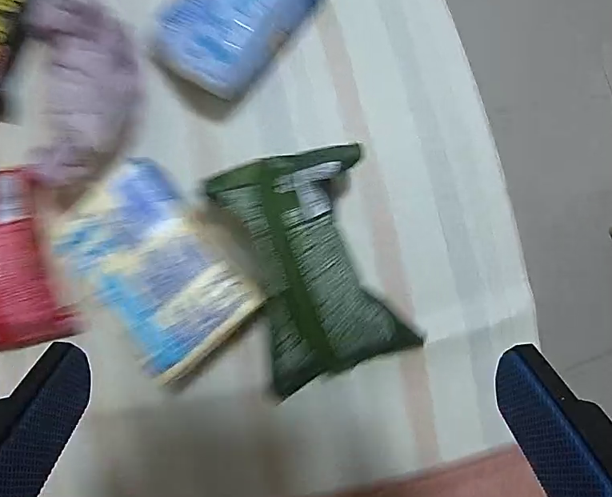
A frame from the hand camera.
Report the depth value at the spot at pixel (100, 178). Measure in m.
0.261 m
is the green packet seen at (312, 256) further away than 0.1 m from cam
yes
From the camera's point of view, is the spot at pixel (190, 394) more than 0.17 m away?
yes
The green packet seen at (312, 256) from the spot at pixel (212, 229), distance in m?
0.064 m
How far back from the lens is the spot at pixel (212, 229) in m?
0.259 m
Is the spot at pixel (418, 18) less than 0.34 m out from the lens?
yes
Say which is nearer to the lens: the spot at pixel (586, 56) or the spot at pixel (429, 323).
the spot at pixel (429, 323)
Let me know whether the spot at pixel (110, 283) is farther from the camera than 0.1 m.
yes
